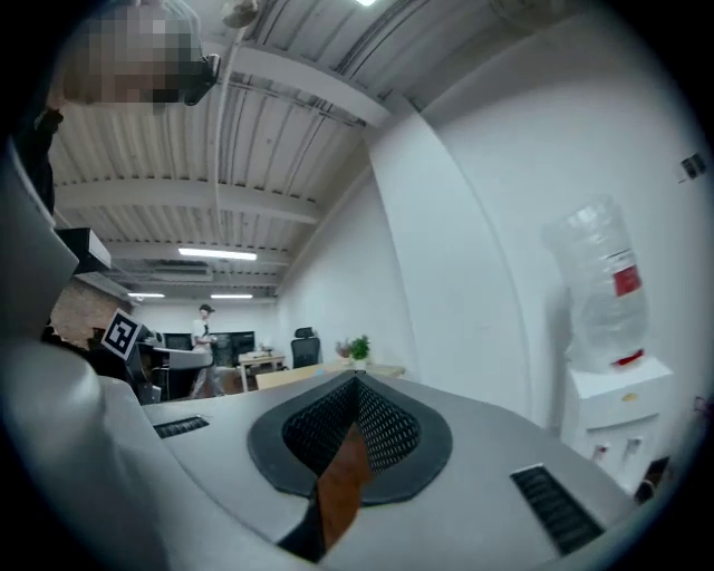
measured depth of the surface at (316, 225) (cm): 349.8
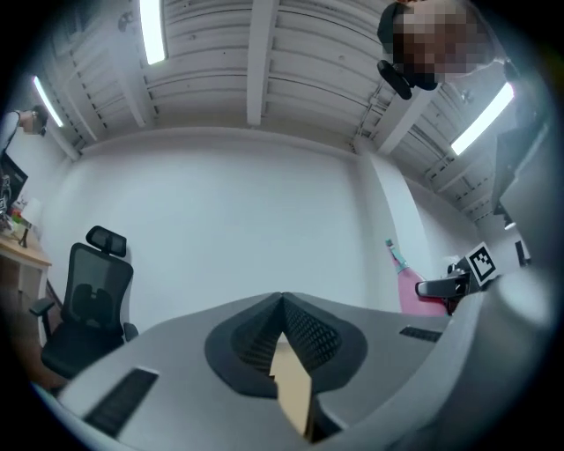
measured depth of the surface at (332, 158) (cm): 203.7
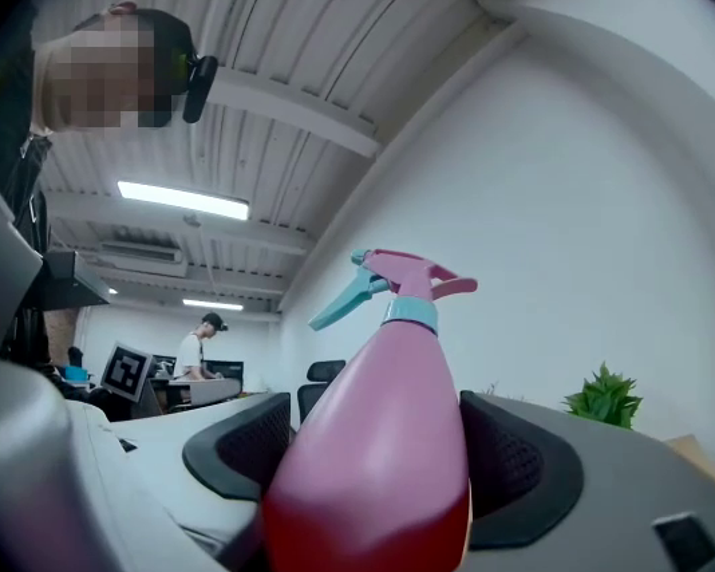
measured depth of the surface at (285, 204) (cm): 333.5
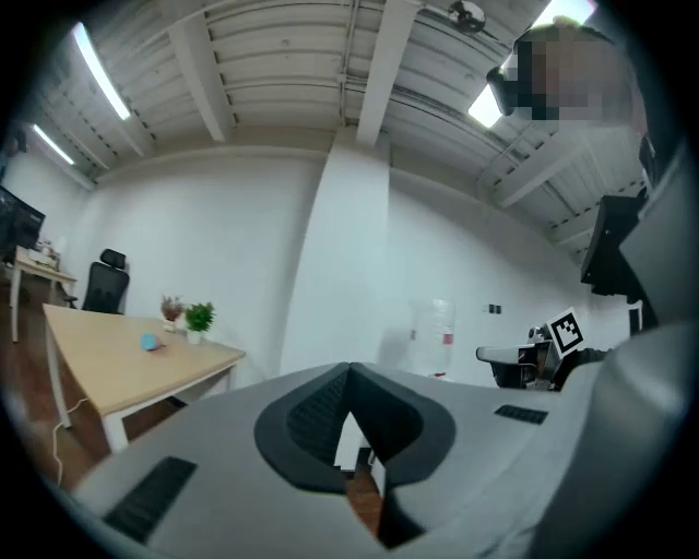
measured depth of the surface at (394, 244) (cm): 175.8
